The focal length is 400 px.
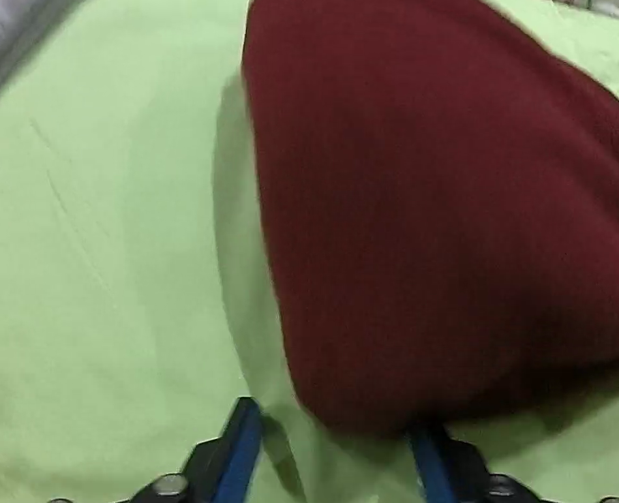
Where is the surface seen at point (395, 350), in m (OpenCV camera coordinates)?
(0.020, 0.023, 0.092)

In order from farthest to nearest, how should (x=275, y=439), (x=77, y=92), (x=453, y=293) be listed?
1. (x=77, y=92)
2. (x=275, y=439)
3. (x=453, y=293)

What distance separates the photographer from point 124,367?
0.129 meters

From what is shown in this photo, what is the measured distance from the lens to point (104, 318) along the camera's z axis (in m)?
0.141

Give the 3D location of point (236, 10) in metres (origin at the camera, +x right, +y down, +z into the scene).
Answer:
(-0.066, -0.212, 0.304)

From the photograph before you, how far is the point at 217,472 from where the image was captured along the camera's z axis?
0.079m

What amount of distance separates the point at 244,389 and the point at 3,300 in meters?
0.122

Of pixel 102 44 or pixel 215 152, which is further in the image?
pixel 102 44

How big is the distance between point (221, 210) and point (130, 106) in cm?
12.2

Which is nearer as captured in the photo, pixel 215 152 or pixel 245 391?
pixel 245 391

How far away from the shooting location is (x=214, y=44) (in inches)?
10.82

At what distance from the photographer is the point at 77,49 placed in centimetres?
29.1

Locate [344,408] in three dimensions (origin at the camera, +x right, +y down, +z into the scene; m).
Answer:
(0.009, 0.043, 0.104)

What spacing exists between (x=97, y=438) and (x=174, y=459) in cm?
2.9

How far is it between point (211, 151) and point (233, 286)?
84 millimetres

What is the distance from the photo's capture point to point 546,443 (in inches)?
4.53

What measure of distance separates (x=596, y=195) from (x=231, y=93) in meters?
0.204

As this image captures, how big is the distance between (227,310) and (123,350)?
0.042 metres

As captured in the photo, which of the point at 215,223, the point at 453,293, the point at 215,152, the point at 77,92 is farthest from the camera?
the point at 77,92

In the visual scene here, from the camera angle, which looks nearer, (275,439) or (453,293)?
(453,293)

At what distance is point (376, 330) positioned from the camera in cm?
9.4

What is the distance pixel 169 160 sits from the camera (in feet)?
0.645

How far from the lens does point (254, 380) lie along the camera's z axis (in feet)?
0.420
